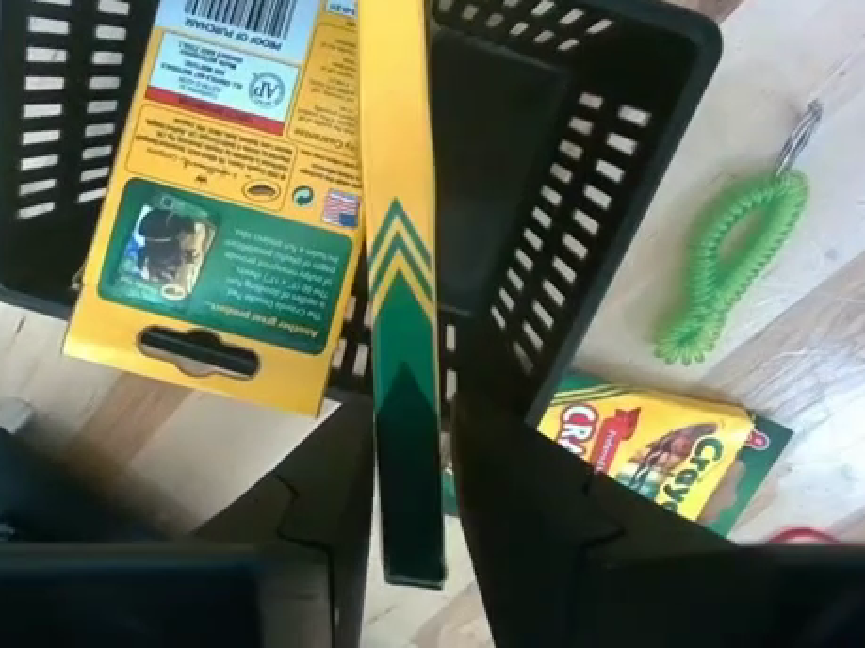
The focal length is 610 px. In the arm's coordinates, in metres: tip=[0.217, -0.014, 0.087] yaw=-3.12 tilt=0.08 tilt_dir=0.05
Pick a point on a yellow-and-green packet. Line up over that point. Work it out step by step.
Yellow-and-green packet: at (394, 328)
Where the gripper would land: (418, 421)
Offset right in the picture ≈ -0.004 m
Offset up in the picture ≈ 0.024 m
Picture right, in the arm's axes = (cos(yaw), sin(yaw)) = (cos(-3.12), sin(-3.12)) = (-1.000, -0.022)
Picture up, in the arm's axes = (-sin(yaw), cos(yaw)) = (0.022, -1.000)
Move = offset right × picture right + offset up × picture up = -0.004 × (-1.000, -0.022) + 0.024 × (0.022, -1.000) = (0.005, -0.024) m
New position = tip + move = (0.217, -0.014) + (0.005, -0.024) = (0.222, -0.038) m
Distance to move = √(0.005² + (-0.024)²) = 0.025 m
Lined up before moving (within 0.02 m)? 0.025 ≥ 0.02, so no
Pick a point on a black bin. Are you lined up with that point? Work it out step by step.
Black bin: at (587, 83)
Where the gripper would land: (418, 421)
Offset right in the picture ≈ 0.044 m
Offset up in the picture ≈ 0.058 m
Picture right, in the arm's axes = (cos(yaw), sin(yaw)) = (cos(-3.12), sin(-3.12)) = (-1.000, -0.022)
Picture up, in the arm's axes = (-sin(yaw), cos(yaw)) = (0.022, -1.000)
Move = offset right × picture right + offset up × picture up = 0.044 × (-1.000, -0.022) + 0.058 × (0.022, -1.000) = (-0.043, -0.059) m
New position = tip + move = (0.217, -0.014) + (-0.043, -0.059) = (0.174, -0.073) m
Distance to move = √((-0.043)² + (-0.059)²) = 0.073 m
Lined up (within 0.02 m)? 0.073 ≥ 0.02, so no
